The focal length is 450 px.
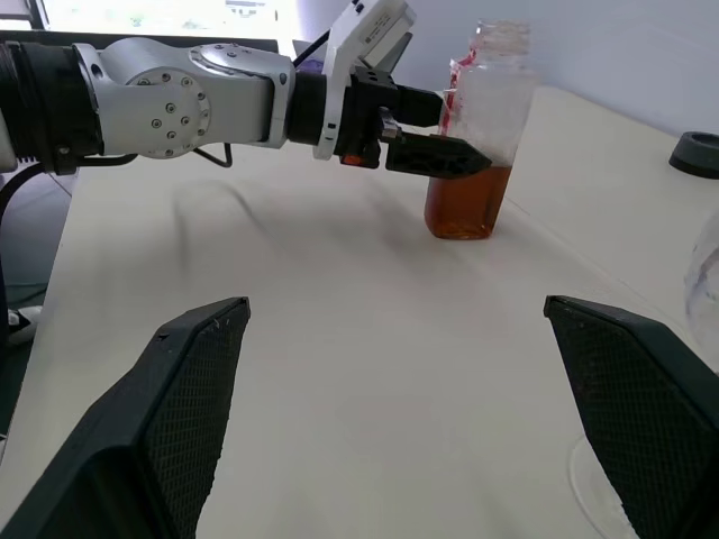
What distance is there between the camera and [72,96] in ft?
0.798

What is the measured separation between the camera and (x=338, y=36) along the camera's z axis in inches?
11.37

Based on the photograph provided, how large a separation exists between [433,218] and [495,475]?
209mm

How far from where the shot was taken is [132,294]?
0.302 m

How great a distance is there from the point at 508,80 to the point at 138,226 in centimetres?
30.7

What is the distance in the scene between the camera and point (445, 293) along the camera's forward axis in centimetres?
32.3

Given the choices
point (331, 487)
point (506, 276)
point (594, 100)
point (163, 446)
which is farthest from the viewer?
point (594, 100)

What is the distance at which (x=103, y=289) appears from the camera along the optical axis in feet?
1.003

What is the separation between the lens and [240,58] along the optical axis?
28.3 cm

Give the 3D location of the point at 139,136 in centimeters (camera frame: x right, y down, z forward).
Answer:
(-13.0, -8.1, 26.6)

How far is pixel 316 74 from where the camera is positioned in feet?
0.976

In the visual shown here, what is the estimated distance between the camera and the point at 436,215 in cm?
36.0

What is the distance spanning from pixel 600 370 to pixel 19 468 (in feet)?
0.815

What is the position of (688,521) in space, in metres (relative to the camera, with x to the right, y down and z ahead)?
(0.047, 0.035, 0.061)

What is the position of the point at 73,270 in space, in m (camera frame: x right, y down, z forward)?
(-0.203, 0.000, 0.318)

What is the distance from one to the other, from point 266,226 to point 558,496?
0.281 m

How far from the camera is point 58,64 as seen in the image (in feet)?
0.790

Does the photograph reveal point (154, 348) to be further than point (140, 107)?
No

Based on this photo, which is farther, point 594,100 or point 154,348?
point 594,100

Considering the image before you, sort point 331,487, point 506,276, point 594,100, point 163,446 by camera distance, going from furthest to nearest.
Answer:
point 594,100 → point 506,276 → point 331,487 → point 163,446

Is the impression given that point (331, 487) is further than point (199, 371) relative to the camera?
Yes

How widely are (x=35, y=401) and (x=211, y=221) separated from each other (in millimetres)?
189

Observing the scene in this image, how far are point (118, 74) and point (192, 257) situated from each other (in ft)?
0.445
